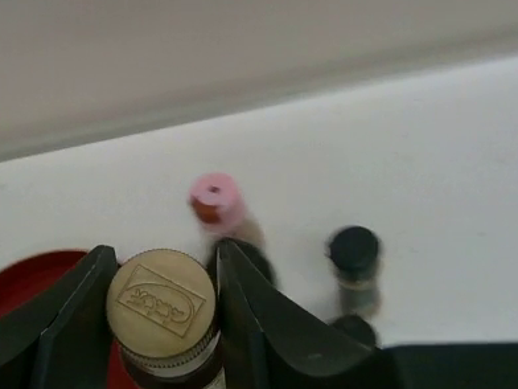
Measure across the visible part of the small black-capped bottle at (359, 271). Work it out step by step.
Actual size ≈ 3.4 cm
Edges: (334, 271), (378, 271)
Size in pixels = 378 - 334 = 44 px
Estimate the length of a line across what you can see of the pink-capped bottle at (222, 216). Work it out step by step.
Actual size ≈ 4.3 cm
Edges: (203, 227), (245, 204)
Size in pixels = √((245 - 203)² + (227 - 204)²) = 48 px
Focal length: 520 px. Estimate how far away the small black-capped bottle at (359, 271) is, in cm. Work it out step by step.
Distance = focal length · actual size / size in pixels = 520 · 3.4 / 44 = 40.2 cm
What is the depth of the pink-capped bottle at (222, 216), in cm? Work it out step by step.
Distance = focal length · actual size / size in pixels = 520 · 4.3 / 48 = 46.6 cm
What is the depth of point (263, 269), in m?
0.410
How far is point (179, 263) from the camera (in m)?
0.125
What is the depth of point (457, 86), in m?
0.589
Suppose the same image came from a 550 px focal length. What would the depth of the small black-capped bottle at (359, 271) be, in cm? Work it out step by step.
Distance = focal length · actual size / size in pixels = 550 · 3.4 / 44 = 42.5 cm
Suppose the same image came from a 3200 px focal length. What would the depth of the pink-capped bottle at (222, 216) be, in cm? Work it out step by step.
Distance = focal length · actual size / size in pixels = 3200 · 4.3 / 48 = 286.7 cm
